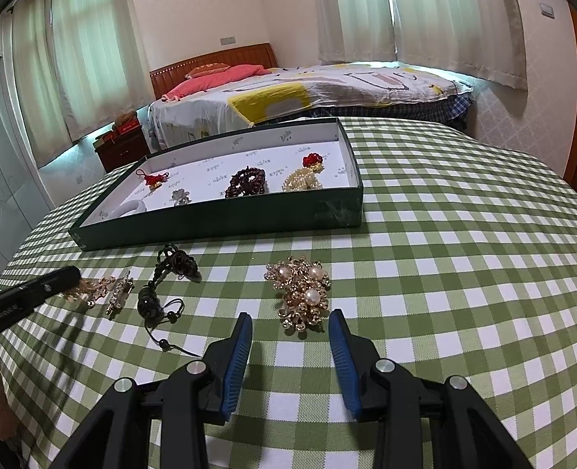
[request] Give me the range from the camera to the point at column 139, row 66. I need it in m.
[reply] ~1.645 m
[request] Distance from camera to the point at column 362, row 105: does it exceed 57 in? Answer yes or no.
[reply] no
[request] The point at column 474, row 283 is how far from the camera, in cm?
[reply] ~13.0 cm
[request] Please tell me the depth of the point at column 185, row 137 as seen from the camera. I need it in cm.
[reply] ~96.8 cm
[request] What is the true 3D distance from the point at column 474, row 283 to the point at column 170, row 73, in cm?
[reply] ~273.0 cm
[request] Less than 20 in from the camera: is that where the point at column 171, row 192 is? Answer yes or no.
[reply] yes
